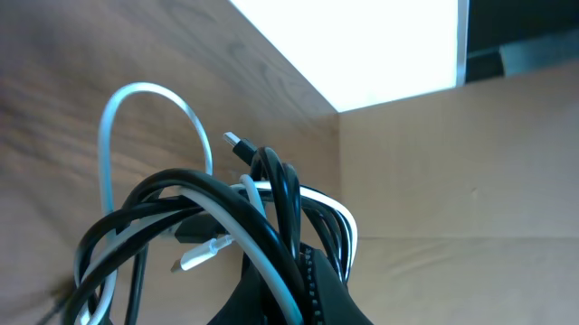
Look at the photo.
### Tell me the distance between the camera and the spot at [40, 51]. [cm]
25.2 centimetres

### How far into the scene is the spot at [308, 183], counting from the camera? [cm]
71.1 centimetres

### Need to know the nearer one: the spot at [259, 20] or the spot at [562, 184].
the spot at [259, 20]

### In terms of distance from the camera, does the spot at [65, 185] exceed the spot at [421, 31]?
no

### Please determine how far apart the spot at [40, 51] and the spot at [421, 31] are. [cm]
62.3 centimetres

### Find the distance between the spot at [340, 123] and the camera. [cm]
98.0 centimetres

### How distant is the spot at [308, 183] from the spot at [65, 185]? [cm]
51.3 centimetres

